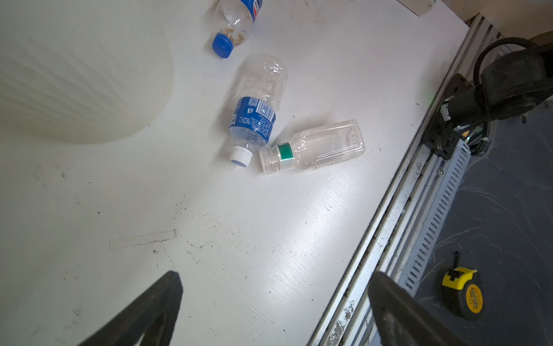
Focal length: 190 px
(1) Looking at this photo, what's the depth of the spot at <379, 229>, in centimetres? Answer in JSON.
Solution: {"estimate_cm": 35.9}
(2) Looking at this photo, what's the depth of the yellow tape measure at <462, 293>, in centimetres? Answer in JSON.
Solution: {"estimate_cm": 32.3}
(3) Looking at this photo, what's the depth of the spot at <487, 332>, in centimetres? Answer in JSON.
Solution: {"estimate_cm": 36.4}
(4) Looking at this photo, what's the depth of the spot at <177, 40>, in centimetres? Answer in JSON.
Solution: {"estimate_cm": 33.0}
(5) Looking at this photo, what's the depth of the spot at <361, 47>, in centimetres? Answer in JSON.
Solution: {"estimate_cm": 40.9}
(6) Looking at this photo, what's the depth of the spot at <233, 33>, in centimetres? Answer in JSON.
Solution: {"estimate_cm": 31.7}
